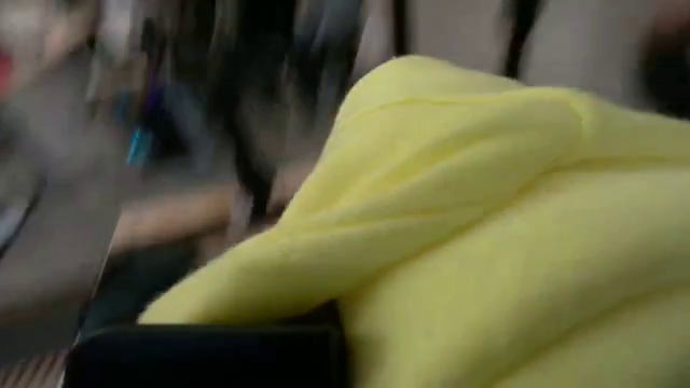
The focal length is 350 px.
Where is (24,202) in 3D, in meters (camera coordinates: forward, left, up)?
(2.680, 2.506, -0.041)

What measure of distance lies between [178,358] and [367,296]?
0.034 metres

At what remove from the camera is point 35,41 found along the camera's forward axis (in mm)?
2596

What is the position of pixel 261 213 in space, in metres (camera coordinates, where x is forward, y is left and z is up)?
(0.790, 0.194, -0.039)

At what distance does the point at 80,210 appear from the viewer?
2.522m

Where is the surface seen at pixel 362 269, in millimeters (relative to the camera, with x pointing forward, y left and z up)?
(63, -3, -13)

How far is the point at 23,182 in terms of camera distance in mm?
2863

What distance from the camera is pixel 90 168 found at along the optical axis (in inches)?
115.93

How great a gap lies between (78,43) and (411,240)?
369.2cm

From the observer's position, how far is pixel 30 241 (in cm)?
232.3

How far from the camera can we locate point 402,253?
0.212 feet

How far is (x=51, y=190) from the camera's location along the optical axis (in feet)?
9.081

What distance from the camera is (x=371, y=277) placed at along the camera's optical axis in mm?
64

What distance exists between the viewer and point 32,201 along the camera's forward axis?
2.680m
